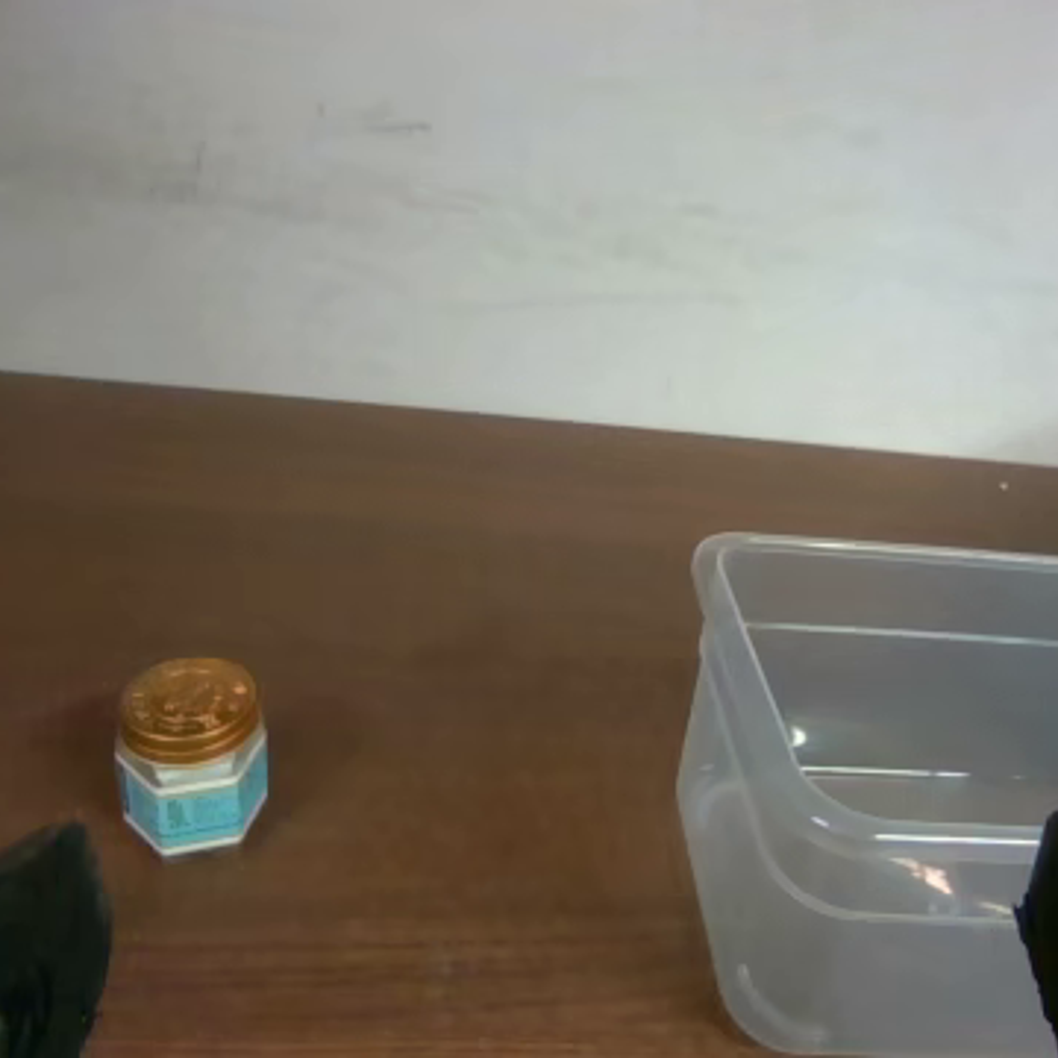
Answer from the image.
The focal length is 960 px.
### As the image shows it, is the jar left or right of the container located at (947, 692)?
left

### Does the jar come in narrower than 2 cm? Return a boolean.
False

